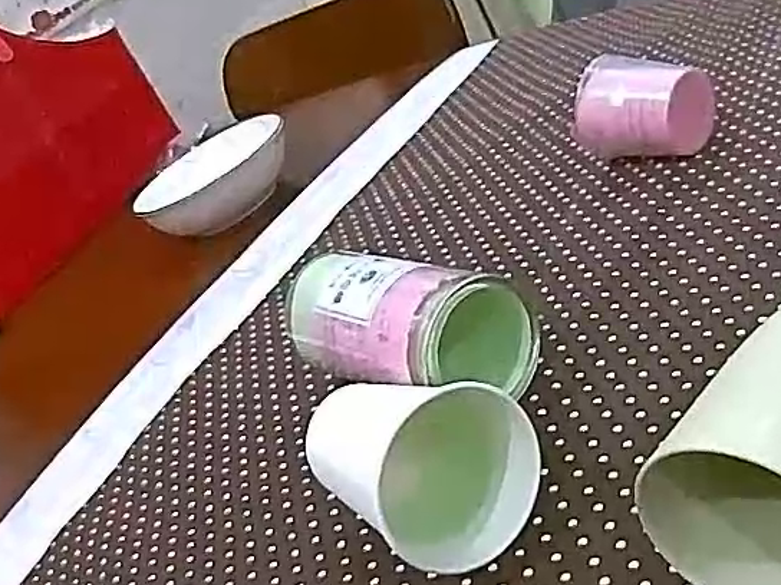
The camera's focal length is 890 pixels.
Which way must the camera pan, right or left, for the red bag seen at (63,129) to arrive at the middle of the frame?
Left.
If the small pink cup seen at (638,111) and the white paper cup seen at (438,466) were swept leftward together in the camera's view, which of the small pink cup seen at (638,111) or the white paper cup seen at (438,466) would be at the back, liable to be bumped from behind?
The small pink cup.
With focus locked on the white paper cup seen at (438,466), does the small pink cup seen at (638,111) sit behind the focus or in front of the focus?
Behind the focus.
